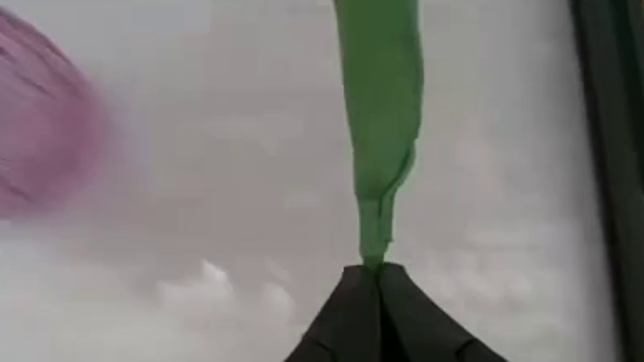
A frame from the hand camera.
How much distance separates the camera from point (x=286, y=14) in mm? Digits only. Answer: 244
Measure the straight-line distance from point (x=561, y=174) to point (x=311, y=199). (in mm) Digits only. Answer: 99
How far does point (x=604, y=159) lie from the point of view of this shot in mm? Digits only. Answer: 202
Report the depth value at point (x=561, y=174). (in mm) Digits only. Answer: 211
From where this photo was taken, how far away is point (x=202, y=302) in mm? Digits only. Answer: 199
